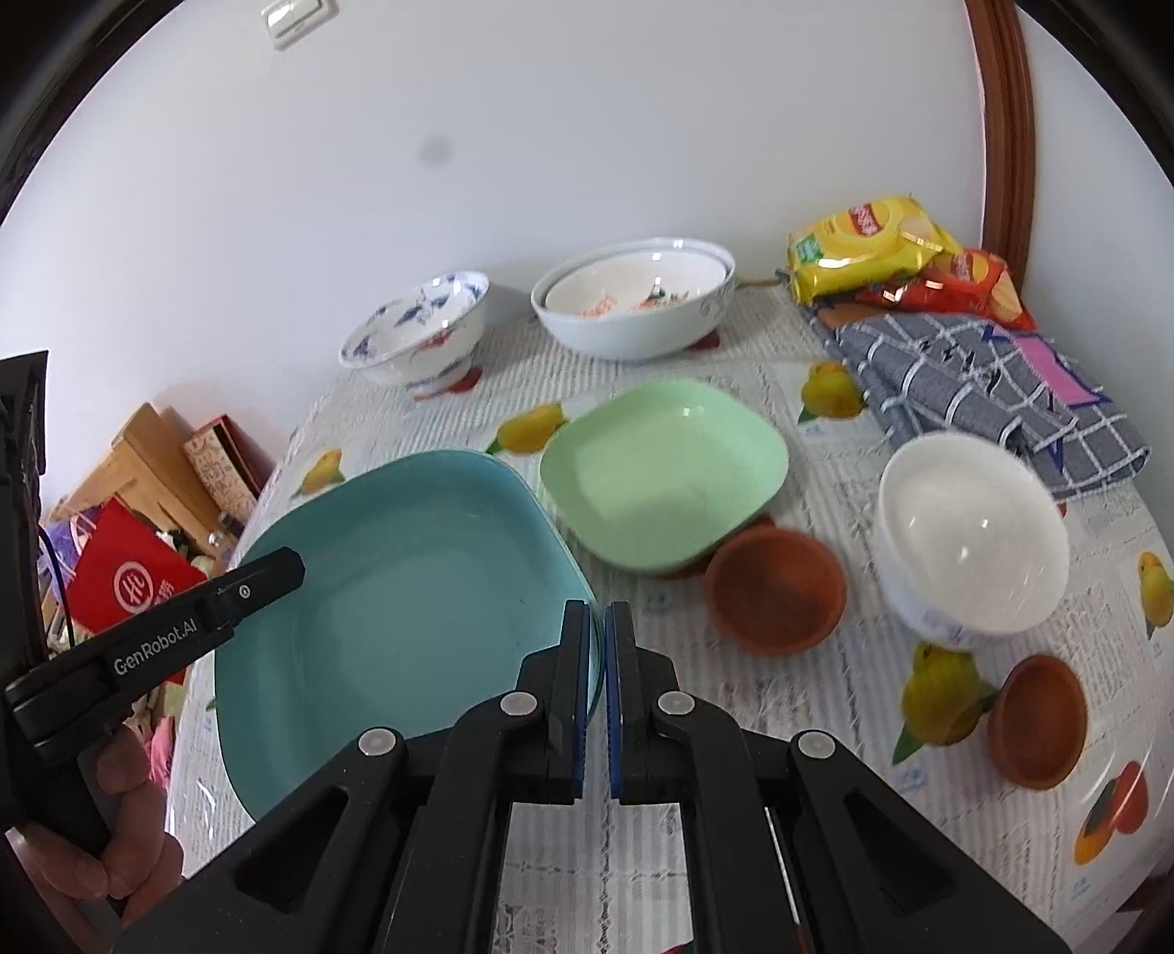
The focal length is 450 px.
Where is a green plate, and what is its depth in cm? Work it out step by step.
Position in the image: (670, 465)
Edges: (570, 527), (757, 416)
Size in pixels = √((757 - 570)² + (527 - 416)²) = 217 px
True size ≈ 14.5 cm
Distance from the camera = focal length · true size / size in pixels = 450 · 14.5 / 217 = 30.1 cm
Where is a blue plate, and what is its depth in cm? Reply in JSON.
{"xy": [438, 571], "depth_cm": 16.9}
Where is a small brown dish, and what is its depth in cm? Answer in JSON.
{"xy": [776, 588], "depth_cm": 22.3}
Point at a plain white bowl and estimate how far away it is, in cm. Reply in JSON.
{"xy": [968, 531], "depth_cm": 21.2}
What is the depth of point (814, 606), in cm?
20.5
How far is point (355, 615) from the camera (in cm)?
17.0
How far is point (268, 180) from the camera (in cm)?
35.4
